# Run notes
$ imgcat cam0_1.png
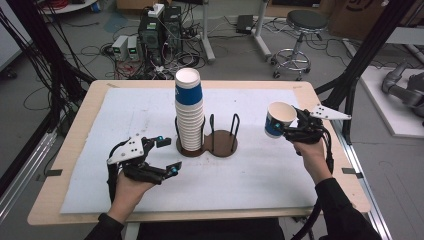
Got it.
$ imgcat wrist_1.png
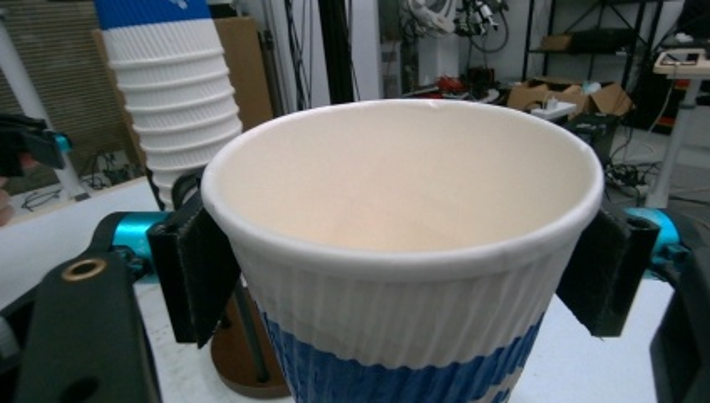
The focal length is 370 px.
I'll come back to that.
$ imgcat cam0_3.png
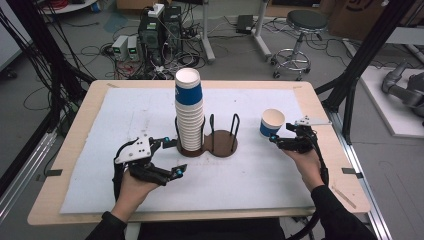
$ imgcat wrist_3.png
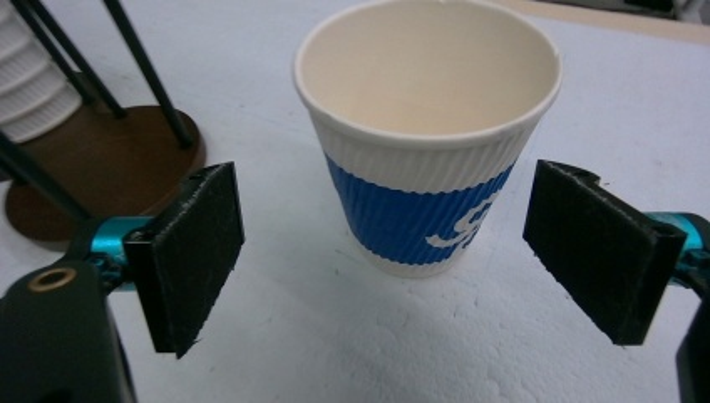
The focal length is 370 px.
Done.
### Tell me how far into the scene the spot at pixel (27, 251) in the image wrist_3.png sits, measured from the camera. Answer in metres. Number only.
0.19

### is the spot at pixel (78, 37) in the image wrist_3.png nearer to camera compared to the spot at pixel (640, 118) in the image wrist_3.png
no

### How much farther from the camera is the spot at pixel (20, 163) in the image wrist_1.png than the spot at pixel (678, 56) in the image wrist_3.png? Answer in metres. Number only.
0.06

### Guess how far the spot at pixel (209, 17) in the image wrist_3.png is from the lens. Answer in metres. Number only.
0.34

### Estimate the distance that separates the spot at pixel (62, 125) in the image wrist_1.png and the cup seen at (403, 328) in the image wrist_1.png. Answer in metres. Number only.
2.66

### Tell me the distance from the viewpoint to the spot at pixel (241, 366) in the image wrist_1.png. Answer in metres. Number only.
0.25

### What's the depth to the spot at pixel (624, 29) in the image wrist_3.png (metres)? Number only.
0.28

